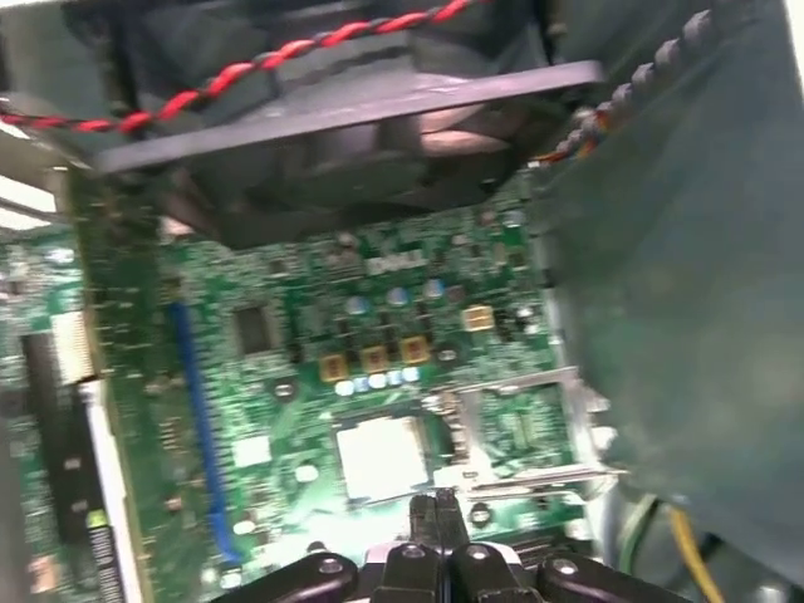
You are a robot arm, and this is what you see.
| width across the cpu | 36 millimeters |
